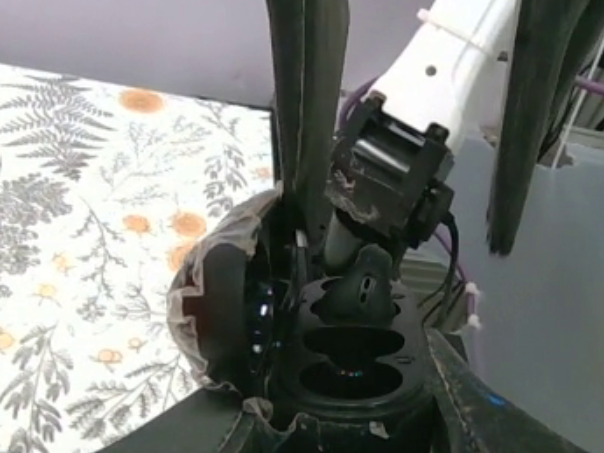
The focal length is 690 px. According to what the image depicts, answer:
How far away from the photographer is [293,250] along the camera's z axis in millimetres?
131

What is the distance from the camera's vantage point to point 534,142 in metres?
0.123

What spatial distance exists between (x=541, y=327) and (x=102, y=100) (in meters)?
0.442

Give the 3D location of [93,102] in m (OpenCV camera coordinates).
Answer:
(-0.188, -0.112, 0.647)

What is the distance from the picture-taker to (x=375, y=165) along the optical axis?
43.2 cm

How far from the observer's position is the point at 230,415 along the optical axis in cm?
9.3

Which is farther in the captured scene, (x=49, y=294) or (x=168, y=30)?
(x=168, y=30)

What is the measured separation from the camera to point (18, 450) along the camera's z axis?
0.377 meters

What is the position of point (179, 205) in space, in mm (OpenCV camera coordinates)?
(-97, -16, 564)

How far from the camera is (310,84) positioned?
0.136 meters

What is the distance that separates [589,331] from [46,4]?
1.891 feet

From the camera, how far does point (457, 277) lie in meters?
0.571

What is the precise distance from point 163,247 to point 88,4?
0.288 meters

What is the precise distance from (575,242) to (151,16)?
1.539 ft

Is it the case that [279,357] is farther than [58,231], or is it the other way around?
[58,231]

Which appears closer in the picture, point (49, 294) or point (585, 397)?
point (49, 294)

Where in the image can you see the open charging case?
[342, 373]

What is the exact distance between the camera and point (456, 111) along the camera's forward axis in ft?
1.397
